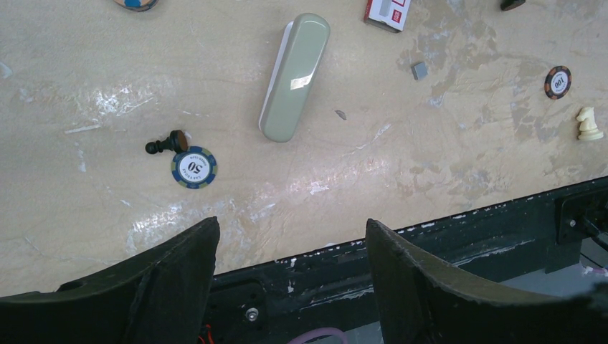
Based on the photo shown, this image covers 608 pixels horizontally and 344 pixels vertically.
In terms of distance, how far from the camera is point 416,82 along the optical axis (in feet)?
1.067

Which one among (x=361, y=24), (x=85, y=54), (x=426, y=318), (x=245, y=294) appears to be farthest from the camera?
(x=245, y=294)

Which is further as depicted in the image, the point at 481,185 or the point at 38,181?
the point at 481,185

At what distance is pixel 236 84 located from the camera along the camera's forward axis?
277 mm

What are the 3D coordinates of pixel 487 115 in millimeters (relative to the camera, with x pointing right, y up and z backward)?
(210, 70, -360)

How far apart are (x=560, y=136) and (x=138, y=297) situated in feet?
1.643

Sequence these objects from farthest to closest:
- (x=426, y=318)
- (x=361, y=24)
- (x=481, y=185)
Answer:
(x=481, y=185) → (x=361, y=24) → (x=426, y=318)

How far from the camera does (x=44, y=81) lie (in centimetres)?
23.8

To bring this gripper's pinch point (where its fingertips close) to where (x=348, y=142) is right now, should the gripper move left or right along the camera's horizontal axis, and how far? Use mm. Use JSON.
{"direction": "right", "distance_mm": 49}

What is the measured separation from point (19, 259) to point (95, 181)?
91 millimetres

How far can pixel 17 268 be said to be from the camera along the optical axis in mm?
262

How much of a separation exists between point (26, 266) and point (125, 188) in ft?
0.346

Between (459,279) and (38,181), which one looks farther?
(38,181)

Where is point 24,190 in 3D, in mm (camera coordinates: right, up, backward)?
(-234, -13, -251)

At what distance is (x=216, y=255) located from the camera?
12.12 inches

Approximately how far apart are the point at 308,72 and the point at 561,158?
0.383 meters

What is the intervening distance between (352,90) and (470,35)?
0.490 ft

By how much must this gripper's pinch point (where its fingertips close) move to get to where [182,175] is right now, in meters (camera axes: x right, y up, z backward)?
(-0.107, 0.024, -0.131)

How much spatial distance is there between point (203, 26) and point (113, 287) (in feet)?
0.810

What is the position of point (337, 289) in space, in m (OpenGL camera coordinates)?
(0.032, -0.131, -0.350)

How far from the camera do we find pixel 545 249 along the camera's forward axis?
43.0 centimetres

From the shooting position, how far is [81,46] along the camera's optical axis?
24.0 cm

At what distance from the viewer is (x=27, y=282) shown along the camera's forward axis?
0.873 feet

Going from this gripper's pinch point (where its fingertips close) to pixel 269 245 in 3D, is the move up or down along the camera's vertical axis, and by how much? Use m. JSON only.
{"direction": "down", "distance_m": 0.049}

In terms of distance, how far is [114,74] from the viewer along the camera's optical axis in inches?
9.83

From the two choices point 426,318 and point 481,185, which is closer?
point 426,318

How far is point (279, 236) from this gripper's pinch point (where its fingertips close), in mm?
180
